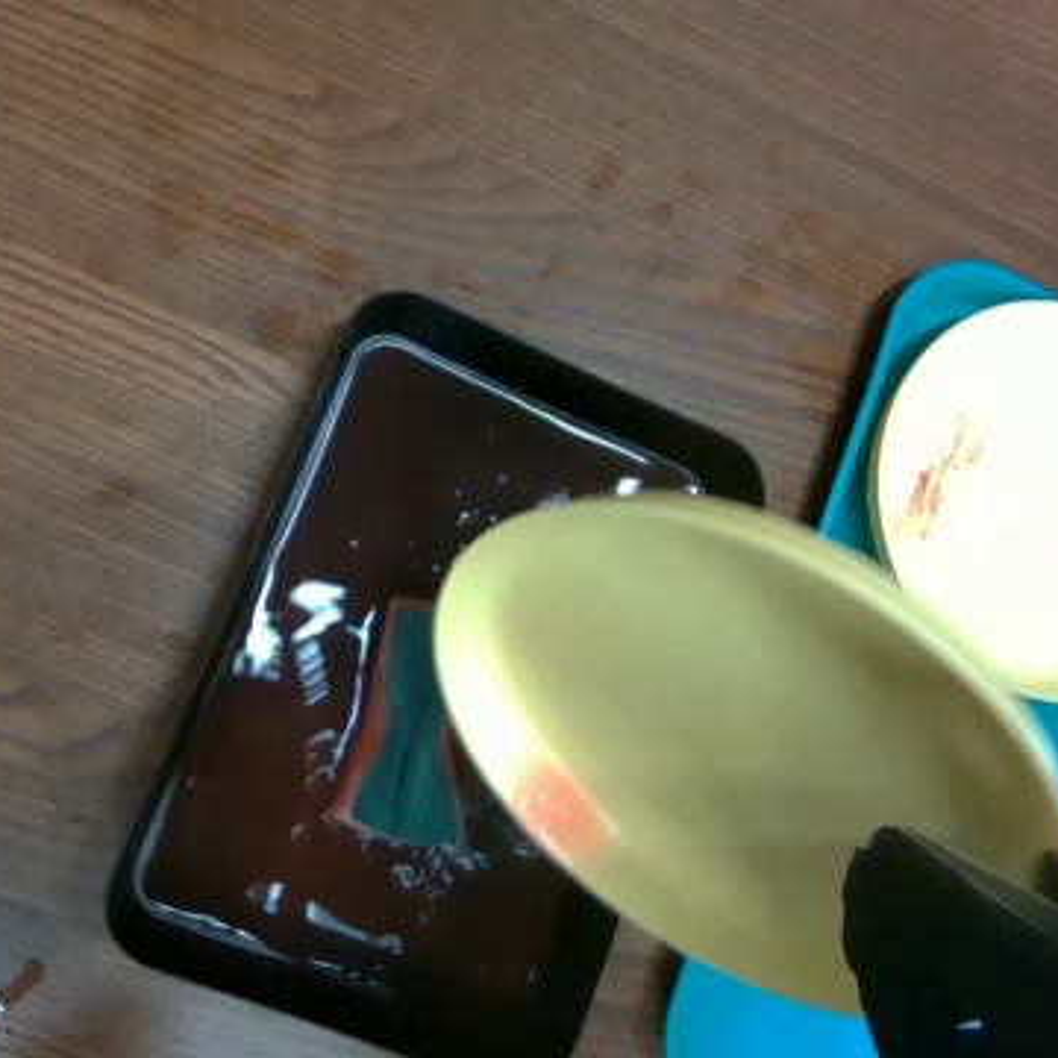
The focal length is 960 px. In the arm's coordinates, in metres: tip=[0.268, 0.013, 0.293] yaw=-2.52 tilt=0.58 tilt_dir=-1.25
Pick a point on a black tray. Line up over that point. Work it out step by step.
Black tray: at (401, 1003)
Spot straight below the gripper: (247, 684)
Offset right in the picture ≈ 0.064 m
Offset up in the picture ≈ -0.130 m
Picture right, in the arm's axes = (cos(yaw), sin(yaw)) = (cos(-2.52), sin(-2.52)) = (-0.813, -0.582)
Picture up, in the arm's axes = (-sin(yaw), cos(yaw)) = (0.582, -0.813)
Move = offset right × picture right + offset up × picture up = 0.064 × (-0.813, -0.582) + (-0.130) × (0.582, -0.813) = (-0.128, 0.068) m
New position = tip + move = (0.268, 0.013) + (-0.128, 0.068) = (0.140, 0.081) m
Length of the move = √((-0.128)² + 0.068²) = 0.145 m
Lined up to begin with (within 0.02 m)? 0.145 ≥ 0.02, so no
